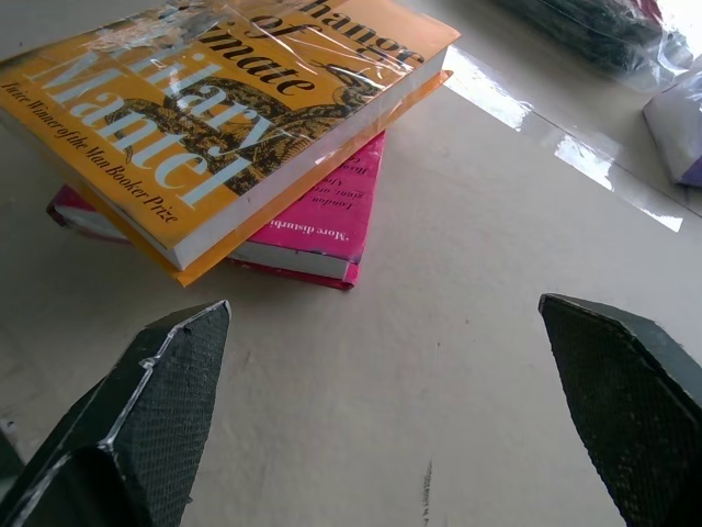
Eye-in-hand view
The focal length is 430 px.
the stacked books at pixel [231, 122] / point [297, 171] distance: 32 mm
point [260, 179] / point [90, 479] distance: 110 mm
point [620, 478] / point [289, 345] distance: 123 mm
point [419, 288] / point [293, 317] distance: 60 mm
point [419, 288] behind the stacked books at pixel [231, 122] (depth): 34 mm
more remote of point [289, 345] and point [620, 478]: point [289, 345]
